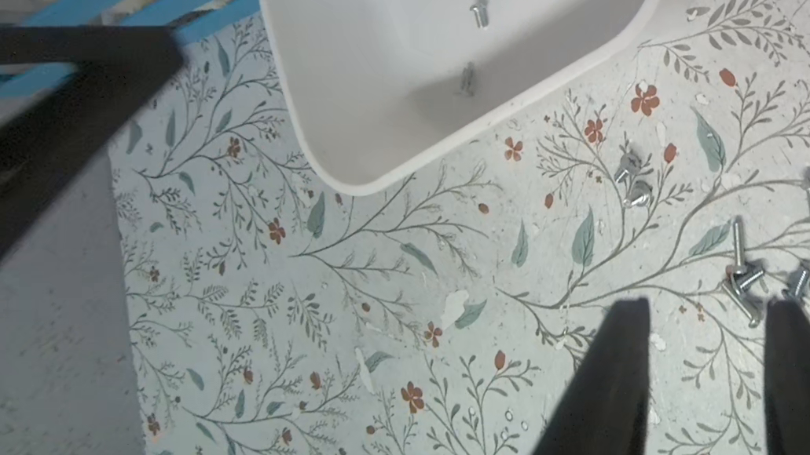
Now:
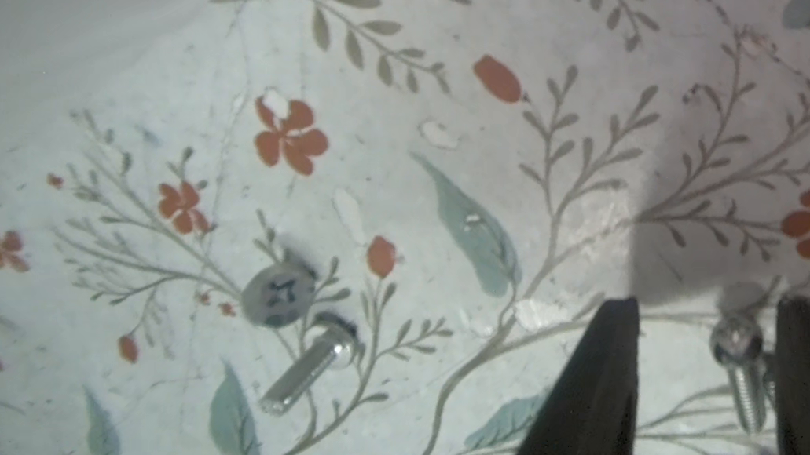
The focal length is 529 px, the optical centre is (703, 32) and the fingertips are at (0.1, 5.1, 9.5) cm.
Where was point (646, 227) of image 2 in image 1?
[777, 139]
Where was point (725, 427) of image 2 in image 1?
[807, 241]
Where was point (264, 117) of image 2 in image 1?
[637, 91]
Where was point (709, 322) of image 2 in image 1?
[800, 183]
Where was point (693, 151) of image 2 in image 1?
[797, 106]
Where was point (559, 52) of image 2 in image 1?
[750, 67]
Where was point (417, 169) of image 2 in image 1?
[691, 113]
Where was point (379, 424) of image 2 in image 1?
[651, 242]
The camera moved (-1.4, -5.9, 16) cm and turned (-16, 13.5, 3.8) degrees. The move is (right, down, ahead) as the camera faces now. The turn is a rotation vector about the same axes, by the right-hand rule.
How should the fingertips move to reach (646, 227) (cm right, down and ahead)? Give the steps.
Match in image 1: (777, 139)
Lens distortion: small
Without the rotation = (777, 139) rotated by (16, -13.5, -3.8) degrees = (653, -12)
Parallax in y = -12 − 227 = -239 px
Pixels from centre = -12 − 32 = -44 px
Depth = (focal length × move down − pixels from centre × move ahead) / parallax = (529 × (-5.9) − (-44) × 16) / (-239) = (-3121.1 − (-704)) / (-239) = -2417.1 / (-239) = 10.1 cm
Right of the camera ≈ -1.1 cm
Down from the camera ≈ 3.5 cm
Offset = (right, down, depth) − fingertips = (-1.1, 3.5, 10.1) − (0.1, 5.1, 9.5) = (-1.2, -1.6, 0.6) cm
Would the fingertips close on that exact spot? maybe
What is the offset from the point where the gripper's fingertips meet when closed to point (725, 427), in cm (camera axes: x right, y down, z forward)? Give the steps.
Match in image 1: (807, 241)
Lens distortion: small
Without the rotation = (807, 241) rotated by (16, -13.5, -3.8) degrees = (686, 78)
Parallax in y = 78 − 427 = -349 px
Pixels from centre = 78 − 32 = 46 px
Depth = (focal length × move down − pixels from centre × move ahead) / parallax = (529 × (-5.9) − 46 × 16) / (-349) = (-3121.1 − 736) / (-349) = -3857.1 / (-349) = 11.1 cm
Right of the camera ≈ 0.5 cm
Down from the camera ≈ 7.8 cm
Offset = (right, down, depth) − fingertips = (0.5, 7.8, 11.1) − (0.1, 5.1, 9.5) = (0.4, 2.7, 1.6) cm
Would the fingertips close on that exact spot? no
